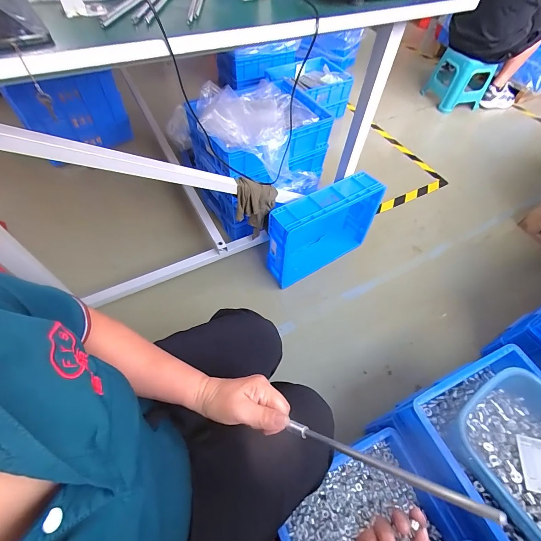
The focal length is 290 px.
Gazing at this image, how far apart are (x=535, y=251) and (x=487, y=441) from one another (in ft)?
3.69

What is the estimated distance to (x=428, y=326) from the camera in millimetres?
1007

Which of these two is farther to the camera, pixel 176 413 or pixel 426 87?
pixel 426 87

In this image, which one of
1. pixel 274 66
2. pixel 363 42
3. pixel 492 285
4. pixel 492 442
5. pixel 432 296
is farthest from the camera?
pixel 363 42

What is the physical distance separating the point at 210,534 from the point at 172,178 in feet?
2.09

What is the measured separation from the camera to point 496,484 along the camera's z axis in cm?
51.4

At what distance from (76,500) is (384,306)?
101.7 cm

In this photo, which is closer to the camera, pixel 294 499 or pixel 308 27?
pixel 294 499

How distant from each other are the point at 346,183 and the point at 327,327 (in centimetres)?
49.5

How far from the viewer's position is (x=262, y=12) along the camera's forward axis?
0.57 metres

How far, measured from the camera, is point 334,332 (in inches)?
39.78

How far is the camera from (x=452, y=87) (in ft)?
5.54

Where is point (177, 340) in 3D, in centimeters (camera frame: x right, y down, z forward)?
(-16.8, 12.6, 52.5)

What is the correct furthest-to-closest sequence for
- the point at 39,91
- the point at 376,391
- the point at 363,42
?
the point at 363,42
the point at 376,391
the point at 39,91

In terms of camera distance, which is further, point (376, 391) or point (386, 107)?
point (386, 107)

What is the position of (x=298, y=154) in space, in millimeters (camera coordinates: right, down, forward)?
(94, -392, 983)

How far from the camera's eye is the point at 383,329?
100.7 cm

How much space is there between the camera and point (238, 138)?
0.85m

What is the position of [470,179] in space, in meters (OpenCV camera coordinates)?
(1.436, -0.651, 2.095)

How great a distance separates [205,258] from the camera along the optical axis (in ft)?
3.17

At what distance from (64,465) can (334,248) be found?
3.577ft

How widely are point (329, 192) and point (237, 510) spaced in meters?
0.83

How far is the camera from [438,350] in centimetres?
95.2
